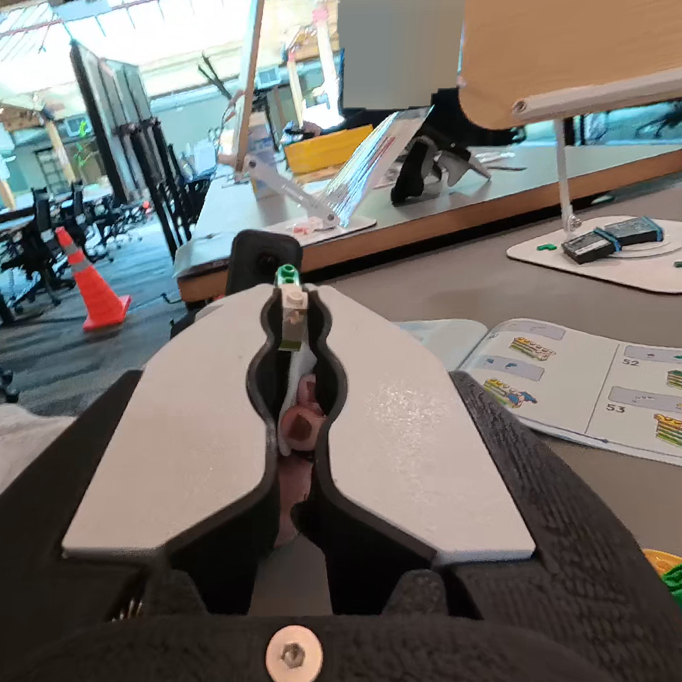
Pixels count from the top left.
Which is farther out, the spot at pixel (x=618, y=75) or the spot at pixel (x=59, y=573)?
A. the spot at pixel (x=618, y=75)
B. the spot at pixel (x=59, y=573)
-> A
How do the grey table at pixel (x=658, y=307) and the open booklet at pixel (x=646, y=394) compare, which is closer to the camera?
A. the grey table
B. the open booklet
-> B
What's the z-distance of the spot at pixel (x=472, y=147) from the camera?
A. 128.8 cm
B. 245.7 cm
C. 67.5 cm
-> A
